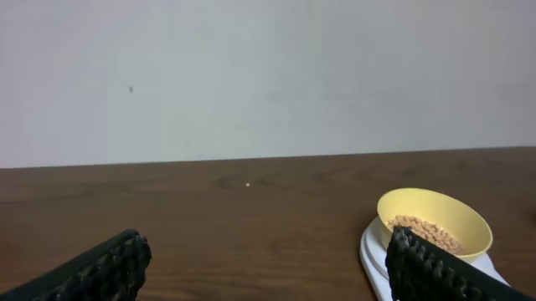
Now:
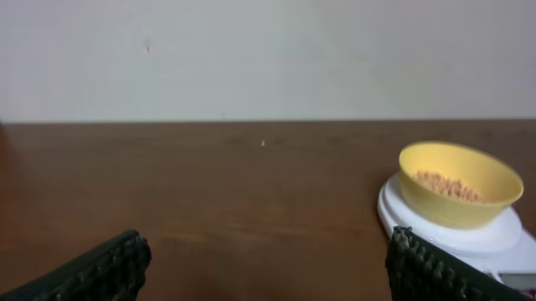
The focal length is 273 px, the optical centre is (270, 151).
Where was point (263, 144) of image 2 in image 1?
[248, 185]
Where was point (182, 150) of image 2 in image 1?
[166, 194]
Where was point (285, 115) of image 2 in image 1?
[268, 153]
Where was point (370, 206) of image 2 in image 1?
[353, 251]
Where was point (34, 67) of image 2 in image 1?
[13, 112]
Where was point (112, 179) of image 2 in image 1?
[93, 230]
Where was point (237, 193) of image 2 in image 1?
[222, 242]
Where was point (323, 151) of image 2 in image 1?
[307, 191]
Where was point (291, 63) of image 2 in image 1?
[273, 104]
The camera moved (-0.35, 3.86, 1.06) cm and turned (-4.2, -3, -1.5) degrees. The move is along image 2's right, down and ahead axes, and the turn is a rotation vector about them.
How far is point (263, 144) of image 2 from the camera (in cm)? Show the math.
Match in image 1: (248, 185)
Lens distortion: small
Corrected for the turn = (248, 185) rotated by (4.2, 3, 1.5) degrees = (262, 164)
Shift in y = 164 − 144 = 20 px
Pixels from centre = 164 − 151 = 13 px
Depth = (focal length × move down − pixels from centre × move ahead) ÷ shift = (273 × 3.86 − 13 × 1.06) ÷ 20 = (1053.78 − 13.78) ÷ 20 = 1040 ÷ 20 = 52.0 cm
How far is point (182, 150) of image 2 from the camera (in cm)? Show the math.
Match in image 1: (166, 194)
Lens distortion: small
Corrected for the turn = (166, 194) rotated by (4.2, 3, 1.5) degrees = (182, 171)
Shift in y = 171 − 150 = 21 px
Pixels from centre = 171 − 151 = 20 px
Depth = (focal length × move down − pixels from centre × move ahead) ÷ shift = (273 × 3.86 − 20 × 1.06) ÷ 21 = (1053.78 − 21.2) ÷ 21 = 1032.58 ÷ 21 = 49.2 cm
